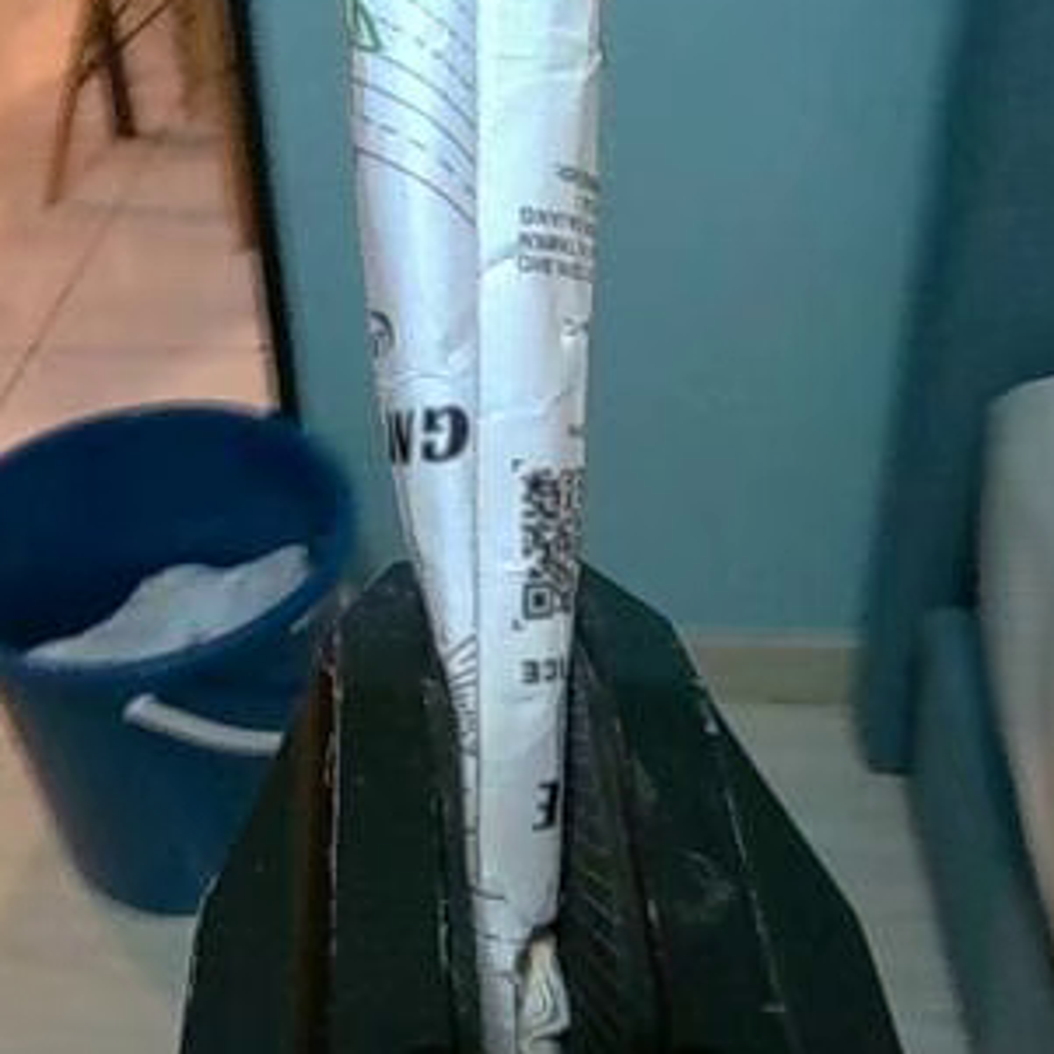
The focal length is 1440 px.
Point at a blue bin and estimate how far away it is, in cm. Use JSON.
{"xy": [152, 751], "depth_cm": 87.2}
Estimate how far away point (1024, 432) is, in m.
0.765
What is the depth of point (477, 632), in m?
0.081
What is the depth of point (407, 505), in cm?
8.5
